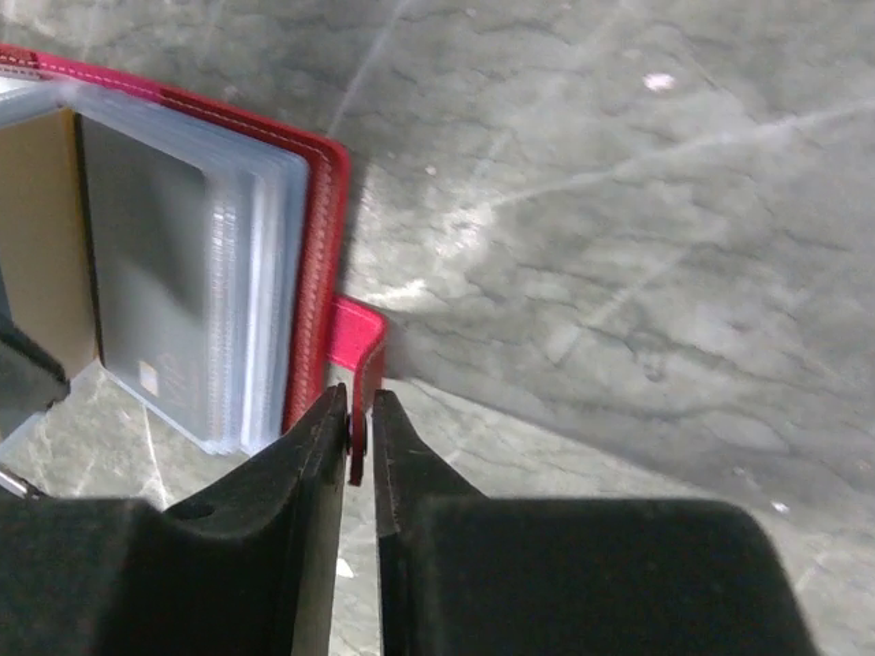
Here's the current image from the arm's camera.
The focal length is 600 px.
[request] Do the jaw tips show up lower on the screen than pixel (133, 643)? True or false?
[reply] False.
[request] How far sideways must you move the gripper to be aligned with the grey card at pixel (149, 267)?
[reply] Should be 5.9 centimetres left.
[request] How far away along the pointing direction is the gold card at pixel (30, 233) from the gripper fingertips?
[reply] 3.9 centimetres along the approach axis.
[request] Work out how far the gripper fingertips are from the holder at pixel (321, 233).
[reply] Roughly 4.3 centimetres.
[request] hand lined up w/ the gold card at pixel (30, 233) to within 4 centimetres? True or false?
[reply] False
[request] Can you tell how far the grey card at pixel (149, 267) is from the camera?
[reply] The depth is 16.4 centimetres.
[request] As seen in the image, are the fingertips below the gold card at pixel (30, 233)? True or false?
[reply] True.
